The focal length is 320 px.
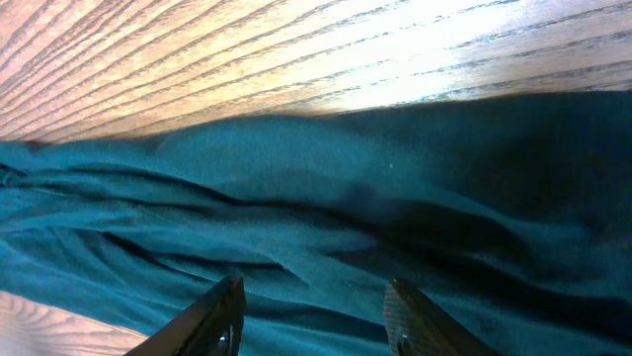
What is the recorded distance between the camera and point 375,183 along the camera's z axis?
0.461 feet

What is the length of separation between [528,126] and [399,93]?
47mm

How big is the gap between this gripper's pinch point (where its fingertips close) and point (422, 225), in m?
0.067

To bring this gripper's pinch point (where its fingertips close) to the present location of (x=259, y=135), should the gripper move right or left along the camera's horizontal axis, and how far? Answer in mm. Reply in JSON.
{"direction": "left", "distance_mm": 26}

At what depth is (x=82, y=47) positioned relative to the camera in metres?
0.203

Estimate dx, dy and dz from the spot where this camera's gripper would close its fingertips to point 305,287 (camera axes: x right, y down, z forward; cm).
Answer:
(-0.4, 2.4, 7.7)

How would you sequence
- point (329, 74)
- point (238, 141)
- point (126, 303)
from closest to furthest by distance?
point (329, 74)
point (238, 141)
point (126, 303)

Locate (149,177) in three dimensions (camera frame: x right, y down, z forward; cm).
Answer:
(-10.5, 0.1, 20.4)

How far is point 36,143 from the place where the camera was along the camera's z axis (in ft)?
0.853

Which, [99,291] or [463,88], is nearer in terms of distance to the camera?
[463,88]

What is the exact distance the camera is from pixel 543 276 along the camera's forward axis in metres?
0.122

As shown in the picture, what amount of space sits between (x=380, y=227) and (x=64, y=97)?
238 millimetres

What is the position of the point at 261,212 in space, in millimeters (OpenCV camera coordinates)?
(-27, 19, 169)

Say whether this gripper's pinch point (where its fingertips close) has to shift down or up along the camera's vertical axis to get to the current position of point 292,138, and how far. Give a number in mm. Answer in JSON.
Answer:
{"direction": "up", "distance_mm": 52}

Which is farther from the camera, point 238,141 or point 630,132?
point 238,141

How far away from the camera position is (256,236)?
167 mm

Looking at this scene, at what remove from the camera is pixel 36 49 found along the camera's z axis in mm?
224

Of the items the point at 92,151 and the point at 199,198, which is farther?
the point at 92,151

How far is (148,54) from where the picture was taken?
180 mm

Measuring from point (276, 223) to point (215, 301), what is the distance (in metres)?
0.087

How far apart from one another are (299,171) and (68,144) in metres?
0.182

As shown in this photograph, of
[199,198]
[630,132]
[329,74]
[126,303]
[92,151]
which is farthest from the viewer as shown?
[126,303]

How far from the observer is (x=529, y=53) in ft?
0.352

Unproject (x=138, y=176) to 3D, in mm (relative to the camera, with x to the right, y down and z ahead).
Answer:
(-114, 0, 208)

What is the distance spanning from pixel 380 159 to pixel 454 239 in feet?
0.152

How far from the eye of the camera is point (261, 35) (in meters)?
0.147

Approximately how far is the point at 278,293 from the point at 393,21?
0.480ft
